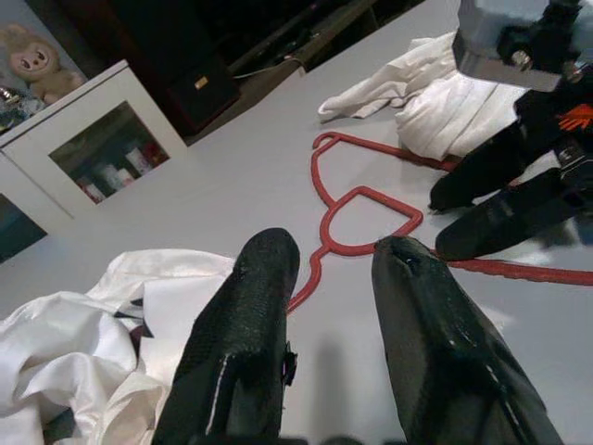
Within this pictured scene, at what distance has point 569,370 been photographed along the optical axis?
0.147 m

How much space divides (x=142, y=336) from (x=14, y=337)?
78mm

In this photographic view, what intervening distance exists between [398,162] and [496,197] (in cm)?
14.5

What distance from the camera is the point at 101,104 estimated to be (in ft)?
3.361

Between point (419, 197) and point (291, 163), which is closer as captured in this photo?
point (419, 197)

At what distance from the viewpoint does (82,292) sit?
448 mm

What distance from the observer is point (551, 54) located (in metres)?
0.135

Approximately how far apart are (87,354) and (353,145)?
0.299 meters

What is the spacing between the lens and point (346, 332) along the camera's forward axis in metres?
0.214

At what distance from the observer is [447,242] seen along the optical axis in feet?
0.682

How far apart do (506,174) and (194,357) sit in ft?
0.730

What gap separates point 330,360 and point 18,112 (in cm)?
106.1

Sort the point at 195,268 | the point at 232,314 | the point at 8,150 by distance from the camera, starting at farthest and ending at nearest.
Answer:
the point at 8,150, the point at 195,268, the point at 232,314

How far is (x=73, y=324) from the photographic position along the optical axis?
0.266 meters

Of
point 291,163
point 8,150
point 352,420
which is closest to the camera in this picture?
point 352,420

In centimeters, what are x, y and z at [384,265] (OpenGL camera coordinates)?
(2.1, -1.0, -9.2)

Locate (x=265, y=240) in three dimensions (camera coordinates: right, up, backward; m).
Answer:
(-0.008, -0.004, -0.092)

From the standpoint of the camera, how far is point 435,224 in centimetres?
24.5

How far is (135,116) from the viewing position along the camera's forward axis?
1.050 m

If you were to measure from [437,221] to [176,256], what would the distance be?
10.06 inches

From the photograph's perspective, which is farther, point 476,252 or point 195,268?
point 195,268

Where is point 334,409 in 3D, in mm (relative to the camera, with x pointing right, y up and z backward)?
(17, -91, -182)

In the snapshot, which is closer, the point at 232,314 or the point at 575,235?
the point at 232,314
